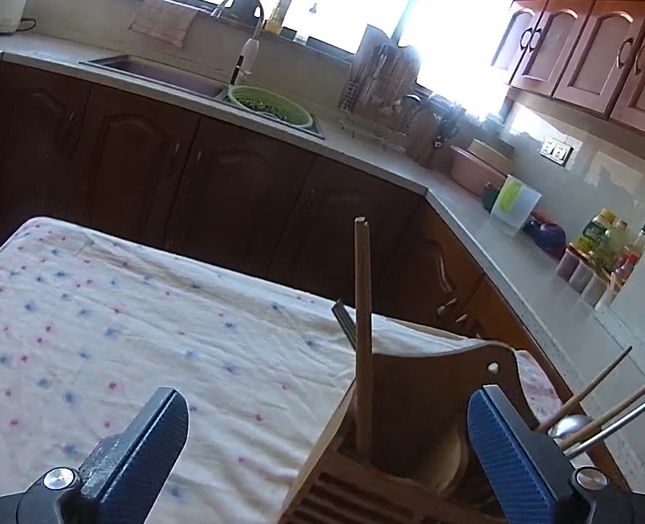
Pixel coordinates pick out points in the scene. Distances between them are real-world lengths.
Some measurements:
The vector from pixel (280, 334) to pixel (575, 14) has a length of 57.6 inches.
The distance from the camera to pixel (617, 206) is 45.2 inches.
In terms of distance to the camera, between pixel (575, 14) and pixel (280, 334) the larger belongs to pixel (575, 14).
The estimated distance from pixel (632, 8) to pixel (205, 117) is 51.2 inches.
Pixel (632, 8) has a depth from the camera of 33.9 inches.
